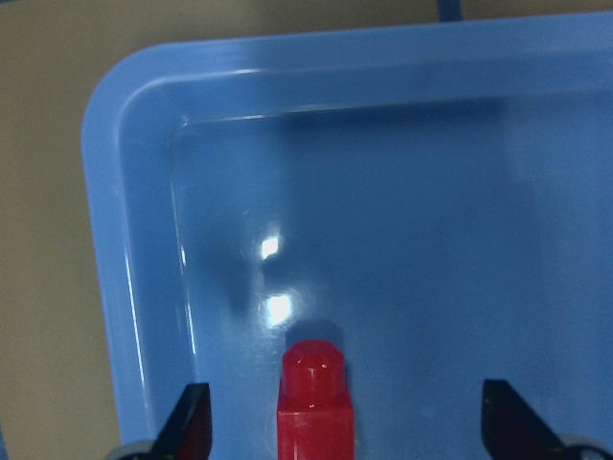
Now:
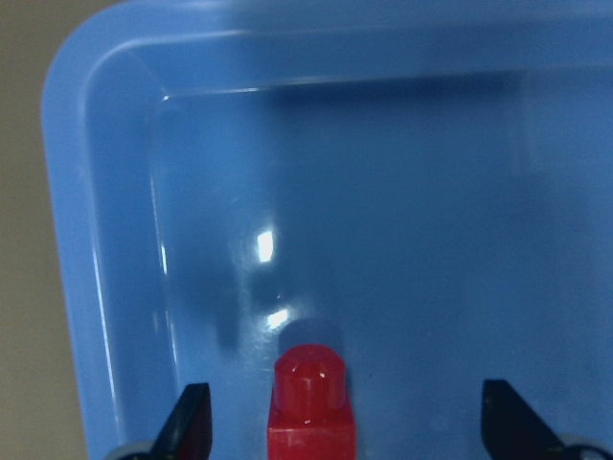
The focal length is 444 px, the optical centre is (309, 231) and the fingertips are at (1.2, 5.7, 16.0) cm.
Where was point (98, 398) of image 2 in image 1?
[130, 385]
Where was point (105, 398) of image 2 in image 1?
[136, 385]
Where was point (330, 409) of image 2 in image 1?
[331, 395]
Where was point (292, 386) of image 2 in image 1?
[298, 375]
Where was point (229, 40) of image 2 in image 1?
[243, 77]
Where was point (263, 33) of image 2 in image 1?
[274, 71]
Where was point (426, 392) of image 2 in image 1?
[418, 382]
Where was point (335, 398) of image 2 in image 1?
[336, 385]
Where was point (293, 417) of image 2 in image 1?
[299, 402]
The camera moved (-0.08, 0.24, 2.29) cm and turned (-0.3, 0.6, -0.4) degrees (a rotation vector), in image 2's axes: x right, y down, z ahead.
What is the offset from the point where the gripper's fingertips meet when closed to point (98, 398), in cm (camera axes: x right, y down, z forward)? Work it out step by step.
Same point in image 1: (130, 385)
Lens distortion: small
Without the rotation = (130, 385) rotated by (0.3, -0.6, 0.4) degrees = (124, 382)
Disparity in x = 124 − 98 = 26 px
Pixels from centre = 124 − 309 = -185 px
Depth = (focal length × move right − pixels from centre × move ahead) ÷ disparity = (444 × (-0.08) − (-185) × 2.29) ÷ 26 = (-35.52 − (-423.65)) ÷ 26 = 388.13 ÷ 26 = 14.9 cm
Right of the camera = (x − centre x) × depth ÷ focal length = (98 − 309) × 14.9 ÷ 444 = -7.1 cm
Down from the camera = (y − centre y) × depth ÷ focal length = (398 − 231) × 14.9 ÷ 444 = 5.6 cm
From the fingertips = (right, down, depth) − fingertips = (-7.1, 5.6, 14.9) − (1.2, 5.7, 16.0) = (-8.3, -0.1, -1.1) cm
Between the fingers? no
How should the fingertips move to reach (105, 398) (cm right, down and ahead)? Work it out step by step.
Same point in image 1: (136, 385)
Lens distortion: small
Without the rotation = (136, 385) rotated by (0.3, -0.6, 0.4) degrees = (130, 382)
Disparity in x = 130 − 105 = 25 px
Pixels from centre = 130 − 309 = -179 px
Depth = (focal length × move right − pixels from centre × move ahead) ÷ disparity = (444 × (-0.08) − (-179) × 2.29) ÷ 25 = (-35.52 − (-409.91)) ÷ 25 = 374.39 ÷ 25 = 15.0 cm
Right of the camera = (x − centre x) × depth ÷ focal length = (105 − 309) × 15.0 ÷ 444 = -6.9 cm
Down from the camera = (y − centre y) × depth ÷ focal length = (398 − 231) × 15.0 ÷ 444 = 5.6 cm
From the fingertips = (right, down, depth) − fingertips = (-6.9, 5.6, 15.0) − (1.2, 5.7, 16.0) = (-8.1, -0.1, -1.0) cm
Between the fingers? no
